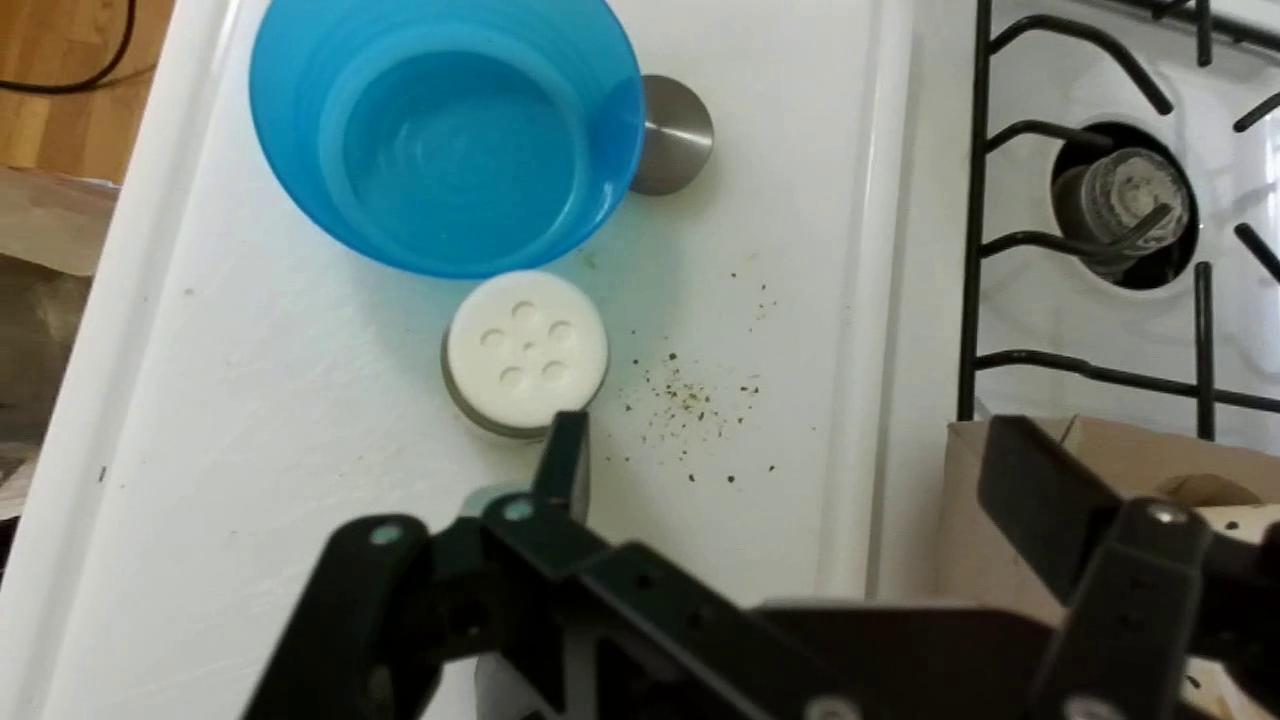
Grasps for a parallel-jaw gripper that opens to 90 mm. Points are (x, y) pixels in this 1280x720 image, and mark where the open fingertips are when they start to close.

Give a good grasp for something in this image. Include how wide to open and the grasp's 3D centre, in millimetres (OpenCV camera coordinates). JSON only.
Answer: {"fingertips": [[1020, 181], [1036, 115]], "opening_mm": 41, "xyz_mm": [195, -109, 373]}

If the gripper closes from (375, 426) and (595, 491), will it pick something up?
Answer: No

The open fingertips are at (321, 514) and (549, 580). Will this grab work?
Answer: No

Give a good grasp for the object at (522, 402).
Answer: [[414, 328], [624, 402]]

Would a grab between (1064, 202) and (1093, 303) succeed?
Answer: Yes

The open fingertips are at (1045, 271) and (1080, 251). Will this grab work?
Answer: No

